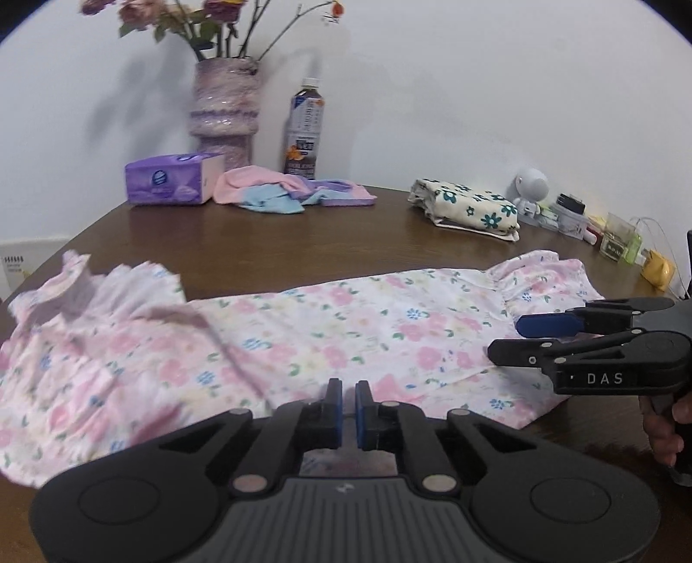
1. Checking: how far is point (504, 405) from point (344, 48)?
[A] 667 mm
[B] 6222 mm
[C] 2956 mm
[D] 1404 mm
A
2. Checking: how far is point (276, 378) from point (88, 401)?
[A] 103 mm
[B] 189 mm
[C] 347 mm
A
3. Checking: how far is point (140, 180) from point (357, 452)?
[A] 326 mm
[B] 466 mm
B
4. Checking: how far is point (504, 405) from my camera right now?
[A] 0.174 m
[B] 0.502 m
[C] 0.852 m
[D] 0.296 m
A
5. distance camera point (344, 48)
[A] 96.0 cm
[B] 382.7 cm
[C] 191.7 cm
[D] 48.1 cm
D
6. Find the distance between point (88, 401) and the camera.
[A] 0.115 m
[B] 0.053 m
A
